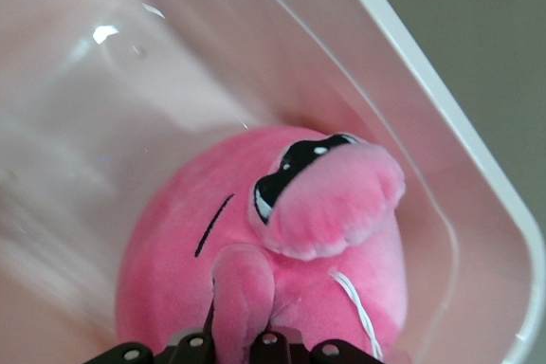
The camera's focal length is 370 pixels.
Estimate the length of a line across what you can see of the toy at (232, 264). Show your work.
Actual span ~ 14.0 cm
Edges: (121, 266), (402, 261)
Span in pixels = sqrt((402 - 121)**2 + (266 - 261)**2) = 281 px
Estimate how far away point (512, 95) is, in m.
0.400
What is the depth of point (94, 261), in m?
0.253
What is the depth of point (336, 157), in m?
0.167
